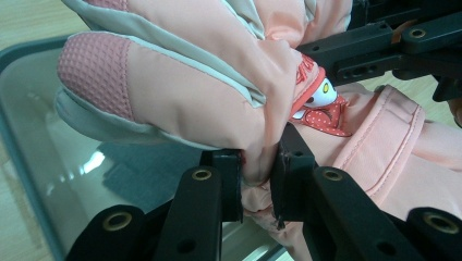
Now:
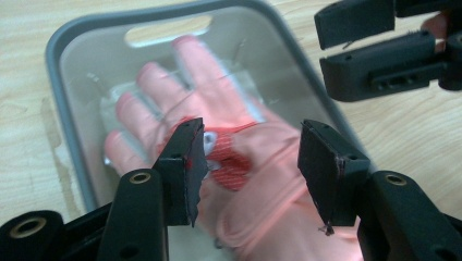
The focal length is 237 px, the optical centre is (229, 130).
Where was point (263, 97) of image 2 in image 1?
hidden
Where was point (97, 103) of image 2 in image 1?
[42, 119]
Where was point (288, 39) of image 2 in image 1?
hidden
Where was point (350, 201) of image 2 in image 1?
on the gripper
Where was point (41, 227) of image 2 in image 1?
on the gripper
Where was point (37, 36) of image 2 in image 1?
out of view
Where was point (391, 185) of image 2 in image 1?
on the gripper
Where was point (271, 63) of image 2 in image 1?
hidden
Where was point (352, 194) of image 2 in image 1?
on the gripper
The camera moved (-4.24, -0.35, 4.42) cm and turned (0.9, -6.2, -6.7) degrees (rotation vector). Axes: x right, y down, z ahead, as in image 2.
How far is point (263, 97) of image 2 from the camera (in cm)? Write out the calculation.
Same point in image 1: hidden, so can't triangulate
Depth ≈ 28.1 cm
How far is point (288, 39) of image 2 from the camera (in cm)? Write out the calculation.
Same point in image 1: hidden, so can't triangulate
Depth ≈ 21.6 cm
